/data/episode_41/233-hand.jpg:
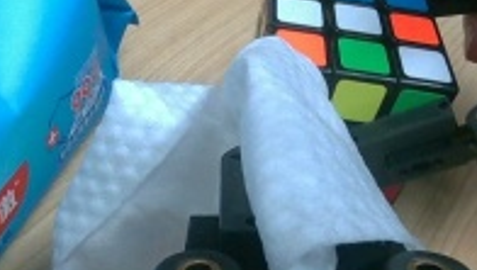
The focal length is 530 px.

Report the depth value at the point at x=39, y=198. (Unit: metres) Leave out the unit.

0.162

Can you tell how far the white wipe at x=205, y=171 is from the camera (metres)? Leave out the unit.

0.105

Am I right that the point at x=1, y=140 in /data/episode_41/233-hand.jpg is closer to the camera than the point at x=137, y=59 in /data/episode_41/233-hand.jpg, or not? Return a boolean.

True

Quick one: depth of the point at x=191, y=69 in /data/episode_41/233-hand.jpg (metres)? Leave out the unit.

0.234

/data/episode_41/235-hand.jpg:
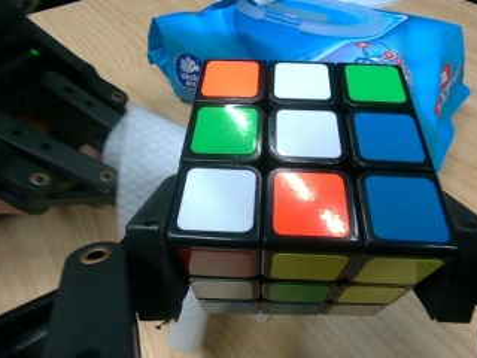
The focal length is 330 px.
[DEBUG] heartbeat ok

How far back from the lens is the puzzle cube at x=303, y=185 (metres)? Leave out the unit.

0.059

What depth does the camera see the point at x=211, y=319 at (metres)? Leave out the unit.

0.162

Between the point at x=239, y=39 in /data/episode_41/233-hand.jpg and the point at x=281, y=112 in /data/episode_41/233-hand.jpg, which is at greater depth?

point at x=239, y=39 in /data/episode_41/233-hand.jpg

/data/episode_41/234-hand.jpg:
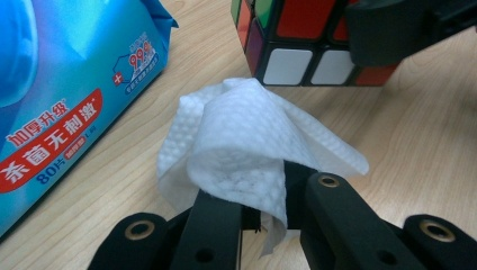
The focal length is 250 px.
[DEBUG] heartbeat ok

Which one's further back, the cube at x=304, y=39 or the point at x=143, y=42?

point at x=143, y=42

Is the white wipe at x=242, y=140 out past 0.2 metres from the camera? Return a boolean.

False

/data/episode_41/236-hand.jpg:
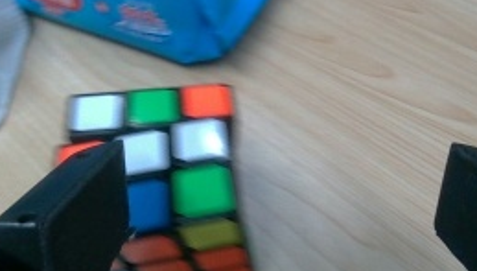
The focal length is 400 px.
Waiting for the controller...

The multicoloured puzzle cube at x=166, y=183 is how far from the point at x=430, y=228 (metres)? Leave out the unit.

0.117

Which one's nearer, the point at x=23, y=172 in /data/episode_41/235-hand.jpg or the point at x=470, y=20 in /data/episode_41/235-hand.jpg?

point at x=23, y=172 in /data/episode_41/235-hand.jpg

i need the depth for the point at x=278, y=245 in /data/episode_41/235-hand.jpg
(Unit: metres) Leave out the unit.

0.054

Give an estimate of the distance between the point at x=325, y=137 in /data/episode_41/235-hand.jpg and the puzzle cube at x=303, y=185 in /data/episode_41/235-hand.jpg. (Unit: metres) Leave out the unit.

0.013

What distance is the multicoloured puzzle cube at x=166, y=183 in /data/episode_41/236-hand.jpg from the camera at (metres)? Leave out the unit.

0.122

